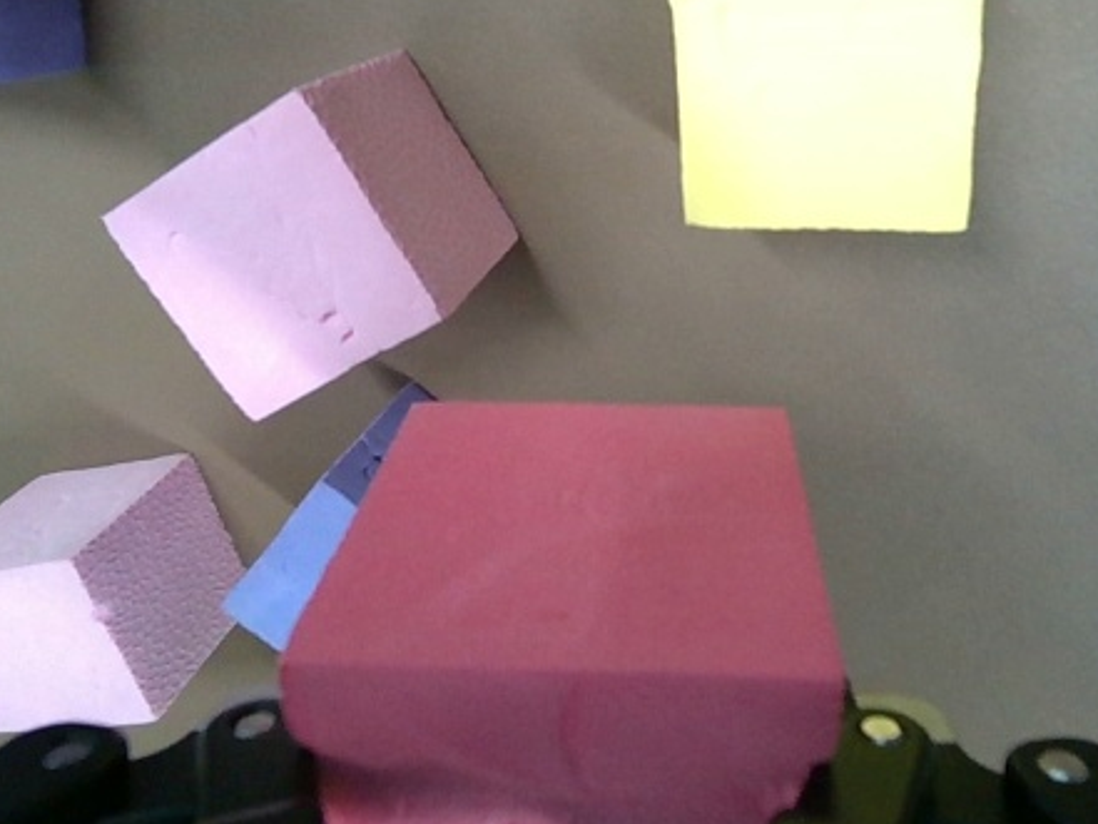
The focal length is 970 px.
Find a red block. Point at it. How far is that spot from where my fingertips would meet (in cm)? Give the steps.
Where the fingertips would meet: pixel (594, 666), depth: about 16.4 cm
Red block: pixel (566, 613), depth: about 11.1 cm
Ahead = object depth - fingertip depth = 11.1 - 16.4 = -5.3 cm
Right of the fingertips: about 0.0 cm
Down from the fingertips: about -2.6 cm
Total distance = sqrt(ahead^2 + right^2 + down^2) = sqrt((-5.3)^2 + 0.0^2 + (-2.6)^2) = 5.9 cm
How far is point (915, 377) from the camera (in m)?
0.272
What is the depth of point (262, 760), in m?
0.106
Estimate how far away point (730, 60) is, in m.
0.190
